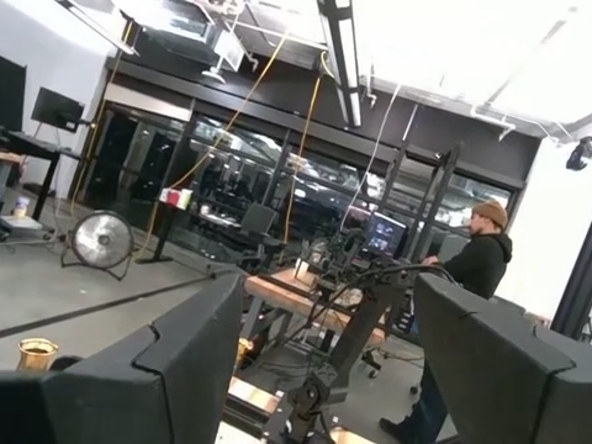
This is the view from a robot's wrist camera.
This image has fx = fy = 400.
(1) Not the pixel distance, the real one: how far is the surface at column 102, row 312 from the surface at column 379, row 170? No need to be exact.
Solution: Just about 3.3 m.
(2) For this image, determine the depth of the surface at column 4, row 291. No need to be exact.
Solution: Somewhere near 2.8 m.
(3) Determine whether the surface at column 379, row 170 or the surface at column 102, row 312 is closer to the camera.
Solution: The surface at column 102, row 312 sits closer.
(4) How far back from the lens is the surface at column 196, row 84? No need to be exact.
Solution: That's 5.2 m.
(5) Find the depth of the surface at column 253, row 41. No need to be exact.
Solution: Roughly 4.9 m.
